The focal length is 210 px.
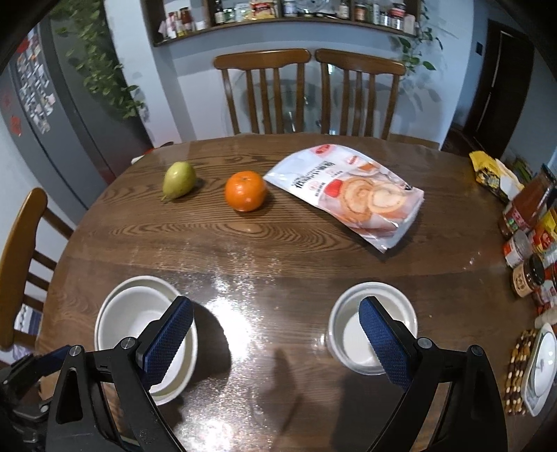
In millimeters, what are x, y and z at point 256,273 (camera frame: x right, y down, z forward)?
(-25, 44, 258)

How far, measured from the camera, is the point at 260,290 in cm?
24.5

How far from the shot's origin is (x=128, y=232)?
31.2cm

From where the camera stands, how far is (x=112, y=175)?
879mm

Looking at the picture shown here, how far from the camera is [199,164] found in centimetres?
39.4

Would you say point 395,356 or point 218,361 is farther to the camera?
point 218,361

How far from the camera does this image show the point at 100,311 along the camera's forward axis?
176mm

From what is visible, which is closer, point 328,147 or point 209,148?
point 328,147

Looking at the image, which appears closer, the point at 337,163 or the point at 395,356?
the point at 395,356

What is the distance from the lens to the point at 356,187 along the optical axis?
10.15 inches

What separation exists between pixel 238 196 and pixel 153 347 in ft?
0.78

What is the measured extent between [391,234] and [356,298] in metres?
0.09

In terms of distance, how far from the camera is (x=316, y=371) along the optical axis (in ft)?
0.62

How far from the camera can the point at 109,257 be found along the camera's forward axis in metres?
0.29

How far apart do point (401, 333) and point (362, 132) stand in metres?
1.19

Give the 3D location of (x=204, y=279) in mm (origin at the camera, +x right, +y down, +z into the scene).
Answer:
(-92, 53, 257)

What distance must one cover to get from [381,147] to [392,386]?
1.407ft

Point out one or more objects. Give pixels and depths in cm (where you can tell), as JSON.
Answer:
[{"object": "nested bowls", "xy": [122, 323], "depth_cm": 19.1}, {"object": "cup", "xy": [348, 341]}, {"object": "snack bag", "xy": [352, 195], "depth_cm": 25.5}, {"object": "pear", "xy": [178, 180], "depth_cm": 30.8}, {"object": "white scale", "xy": [540, 365]}]
